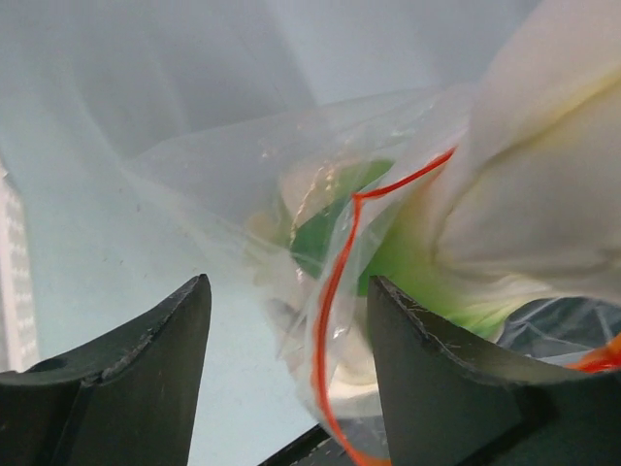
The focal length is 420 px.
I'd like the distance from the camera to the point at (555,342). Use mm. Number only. 436
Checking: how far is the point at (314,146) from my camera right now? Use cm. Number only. 37.2
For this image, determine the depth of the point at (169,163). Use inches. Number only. 12.6
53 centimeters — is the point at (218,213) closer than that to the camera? Yes
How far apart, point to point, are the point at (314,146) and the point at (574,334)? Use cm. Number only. 32.1
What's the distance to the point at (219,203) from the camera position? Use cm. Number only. 33.3
